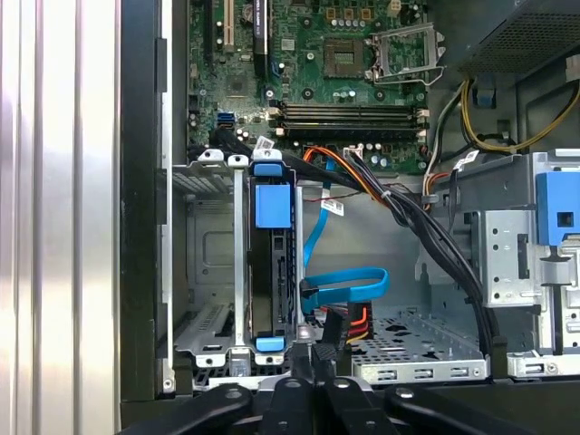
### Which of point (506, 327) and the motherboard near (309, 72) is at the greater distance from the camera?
the motherboard near (309, 72)

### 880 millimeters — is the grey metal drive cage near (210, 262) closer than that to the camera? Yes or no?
yes

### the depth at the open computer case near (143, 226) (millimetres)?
roughly 197 millimeters

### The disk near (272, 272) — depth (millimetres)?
roughly 223 millimeters

